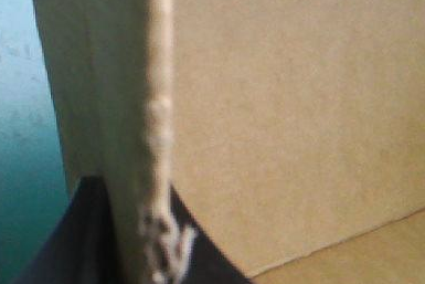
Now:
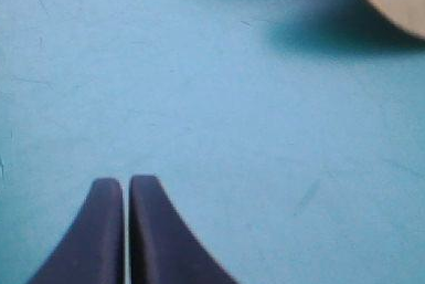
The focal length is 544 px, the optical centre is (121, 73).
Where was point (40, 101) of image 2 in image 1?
out of view
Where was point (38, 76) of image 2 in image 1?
out of view
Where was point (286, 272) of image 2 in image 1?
out of view
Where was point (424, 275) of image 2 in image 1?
out of view
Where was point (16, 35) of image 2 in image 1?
out of view
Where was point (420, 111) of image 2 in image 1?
out of view
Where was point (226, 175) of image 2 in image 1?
out of view
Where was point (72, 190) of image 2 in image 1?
out of view
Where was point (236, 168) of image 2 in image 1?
out of view
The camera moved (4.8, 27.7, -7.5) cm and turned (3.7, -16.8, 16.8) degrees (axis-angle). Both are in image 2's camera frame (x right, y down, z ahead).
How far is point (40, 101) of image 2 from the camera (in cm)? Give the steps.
Same point in image 1: out of view, so can't triangulate
Depth ≈ 26.8 cm
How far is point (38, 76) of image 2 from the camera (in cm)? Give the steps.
Same point in image 1: out of view, so can't triangulate
Depth ≈ 27.5 cm
